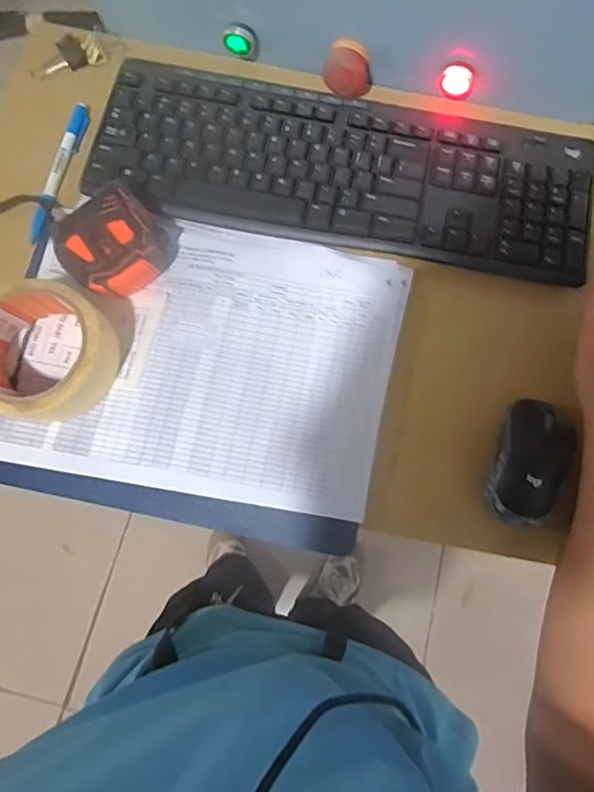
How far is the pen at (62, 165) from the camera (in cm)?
48.0
